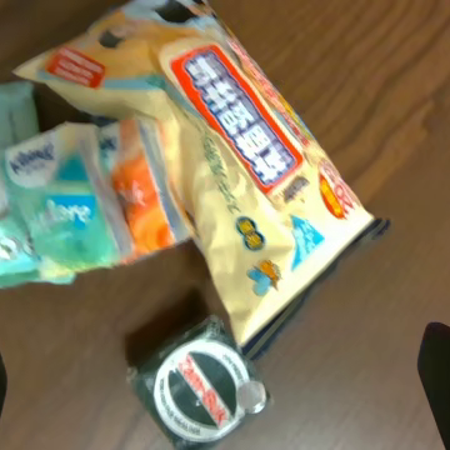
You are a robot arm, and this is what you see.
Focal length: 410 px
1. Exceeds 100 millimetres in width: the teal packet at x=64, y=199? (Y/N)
N
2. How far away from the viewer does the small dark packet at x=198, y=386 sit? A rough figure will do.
238 millimetres or so.
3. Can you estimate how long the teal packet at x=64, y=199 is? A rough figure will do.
It's 72 millimetres long.
